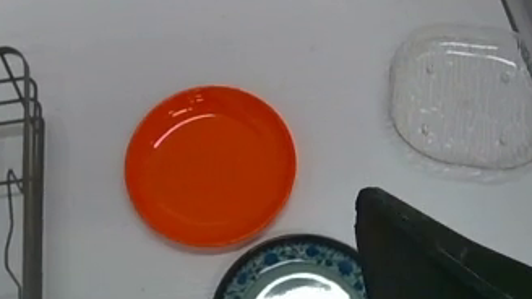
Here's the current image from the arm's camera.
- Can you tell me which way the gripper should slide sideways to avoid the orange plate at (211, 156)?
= left
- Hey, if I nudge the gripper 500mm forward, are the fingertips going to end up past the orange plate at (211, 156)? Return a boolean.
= True
